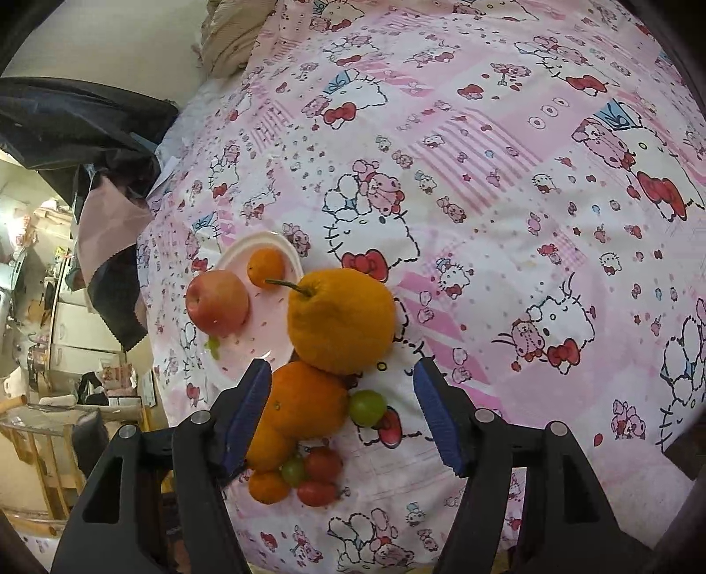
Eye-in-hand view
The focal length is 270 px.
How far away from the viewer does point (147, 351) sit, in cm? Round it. 159 cm
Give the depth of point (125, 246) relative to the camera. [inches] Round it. 20 in
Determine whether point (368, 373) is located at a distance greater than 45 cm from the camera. nope
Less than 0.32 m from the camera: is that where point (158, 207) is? nope
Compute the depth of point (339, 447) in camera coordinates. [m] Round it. 0.23 m
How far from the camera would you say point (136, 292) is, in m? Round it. 0.52 m
